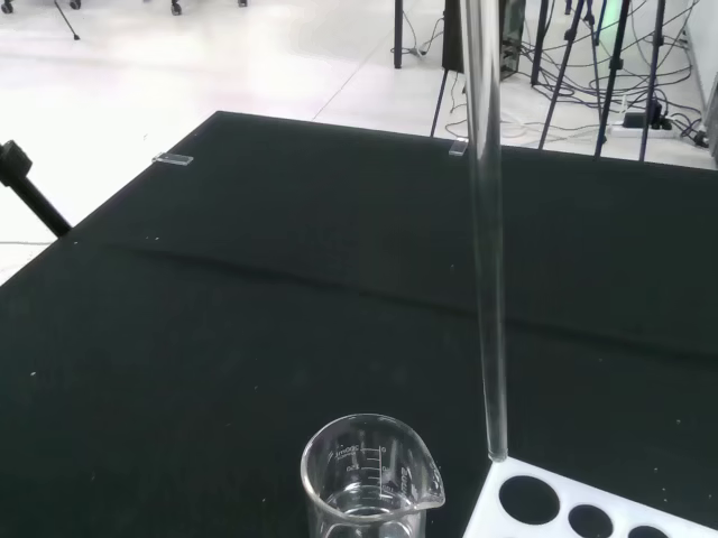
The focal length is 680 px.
Comparing how far the spot at pixel (152, 456) and the spot at pixel (670, 83) are from the camera, the farther is the spot at pixel (670, 83).
From the look of it, the spot at pixel (144, 361) is 555 millimeters from the camera.
The camera is separated from the spot at pixel (316, 244) by 683 millimeters.
The spot at pixel (577, 182) lies at roughly 775 millimeters from the camera.
The straight-line distance between the spot at pixel (670, 83) and the spot at pixel (144, 361) is 2855 millimeters.
The vector from the spot at pixel (577, 182) to the spot at pixel (316, 244) has a length of 310 millimeters.
